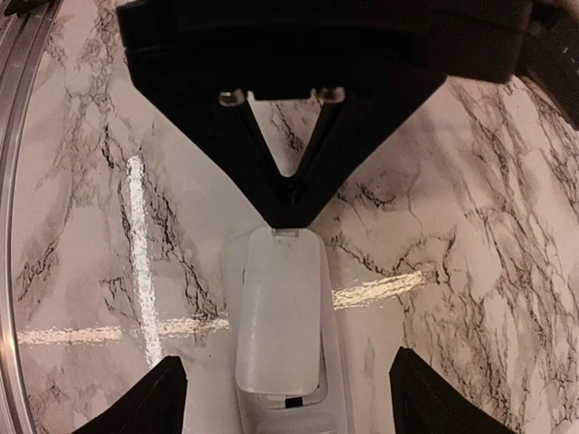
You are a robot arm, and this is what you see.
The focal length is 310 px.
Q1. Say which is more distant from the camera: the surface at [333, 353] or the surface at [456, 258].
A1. The surface at [456, 258]

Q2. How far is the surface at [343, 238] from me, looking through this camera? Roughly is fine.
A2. 6 inches

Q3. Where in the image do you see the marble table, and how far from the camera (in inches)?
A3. [375, 291], 6 inches

